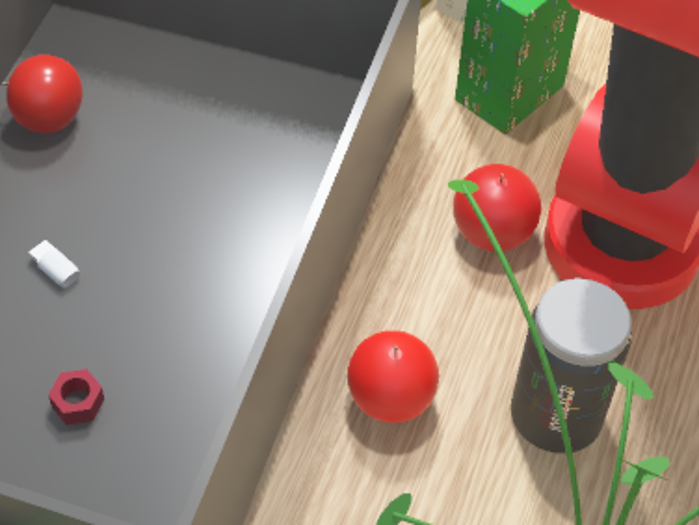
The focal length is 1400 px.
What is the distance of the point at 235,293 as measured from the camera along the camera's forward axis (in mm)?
1247

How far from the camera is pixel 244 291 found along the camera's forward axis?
1249 mm

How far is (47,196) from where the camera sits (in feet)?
4.28

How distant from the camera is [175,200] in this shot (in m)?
1.31

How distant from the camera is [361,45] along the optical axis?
1363 mm

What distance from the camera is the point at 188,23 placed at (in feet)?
4.64

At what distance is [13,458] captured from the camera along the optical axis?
1147 millimetres

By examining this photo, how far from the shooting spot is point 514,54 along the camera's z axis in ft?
4.20
